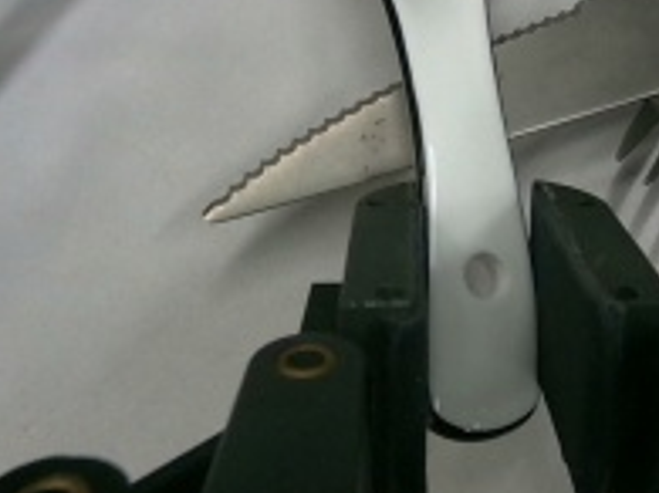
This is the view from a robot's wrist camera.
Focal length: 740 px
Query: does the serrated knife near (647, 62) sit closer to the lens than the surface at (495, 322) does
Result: no
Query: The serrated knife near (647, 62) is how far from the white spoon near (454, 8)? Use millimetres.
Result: 41
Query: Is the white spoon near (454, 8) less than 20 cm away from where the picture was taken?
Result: yes
